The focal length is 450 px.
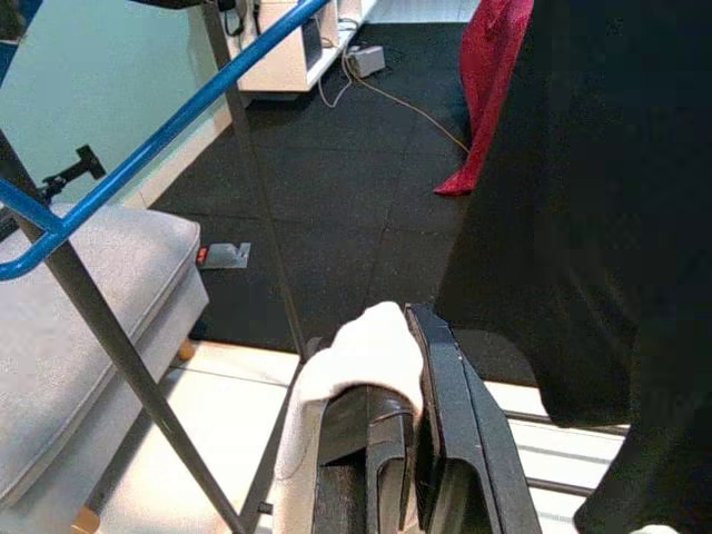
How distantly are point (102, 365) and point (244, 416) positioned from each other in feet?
1.080

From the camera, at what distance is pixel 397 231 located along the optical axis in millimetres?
1145

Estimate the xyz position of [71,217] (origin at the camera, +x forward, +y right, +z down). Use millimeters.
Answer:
(193, -123, -19)

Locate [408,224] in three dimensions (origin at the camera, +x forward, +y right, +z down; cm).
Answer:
(116.2, 13.6, -9.8)

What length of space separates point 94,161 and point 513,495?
3.246 ft

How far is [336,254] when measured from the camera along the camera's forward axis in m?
1.108

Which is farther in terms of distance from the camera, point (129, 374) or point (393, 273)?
point (393, 273)

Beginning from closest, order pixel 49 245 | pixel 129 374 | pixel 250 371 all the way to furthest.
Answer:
pixel 49 245 < pixel 129 374 < pixel 250 371

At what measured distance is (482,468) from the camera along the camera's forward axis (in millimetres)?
65

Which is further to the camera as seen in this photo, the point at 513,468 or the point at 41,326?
the point at 41,326

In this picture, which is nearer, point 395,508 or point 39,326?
point 395,508

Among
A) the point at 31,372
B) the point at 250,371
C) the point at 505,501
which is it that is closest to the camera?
the point at 505,501

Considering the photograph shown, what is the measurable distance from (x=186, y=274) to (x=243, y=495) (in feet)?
1.250

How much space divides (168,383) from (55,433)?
38.8 centimetres

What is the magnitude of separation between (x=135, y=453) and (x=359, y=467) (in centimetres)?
89.1

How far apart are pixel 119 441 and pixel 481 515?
2.445 feet

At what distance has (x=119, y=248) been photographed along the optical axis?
2.271ft

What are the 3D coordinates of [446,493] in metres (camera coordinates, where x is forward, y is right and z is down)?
(0.067, 0.014, 0.035)

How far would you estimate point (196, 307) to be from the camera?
2.746 feet

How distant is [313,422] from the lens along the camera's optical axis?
83mm

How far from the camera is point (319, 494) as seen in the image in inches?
2.53

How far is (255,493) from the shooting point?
637 mm

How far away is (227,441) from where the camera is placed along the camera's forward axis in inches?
31.78
